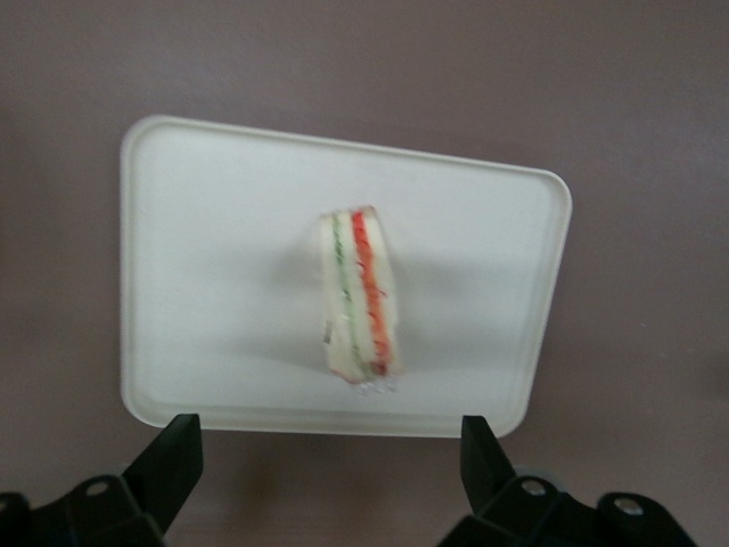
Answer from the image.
the cream tray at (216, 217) side-to-side offset from the gripper axis: 11.1 centimetres left
sideways offset of the sandwich from fingertips: 0.6 centimetres right
up-down alignment to the cream tray, tool frame: 6.9 centimetres up
